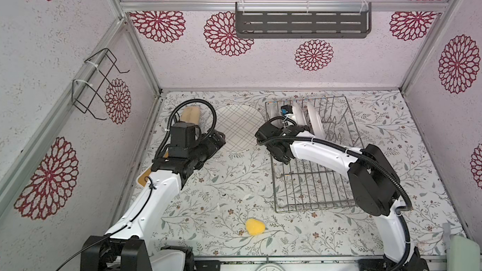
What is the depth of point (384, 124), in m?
1.12
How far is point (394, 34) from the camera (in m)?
1.07
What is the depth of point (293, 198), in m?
0.89
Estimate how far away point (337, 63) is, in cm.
118.1
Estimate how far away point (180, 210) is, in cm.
88.0
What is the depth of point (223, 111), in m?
1.15
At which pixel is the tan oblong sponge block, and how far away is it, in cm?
(190, 114), 108.9 cm
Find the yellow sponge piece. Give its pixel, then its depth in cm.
(254, 227), 82.9 cm
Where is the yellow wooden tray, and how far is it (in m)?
(141, 179), 0.892 m
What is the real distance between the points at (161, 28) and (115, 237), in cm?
82.2
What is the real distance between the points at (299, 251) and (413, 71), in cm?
91.6
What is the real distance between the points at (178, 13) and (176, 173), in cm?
66.5
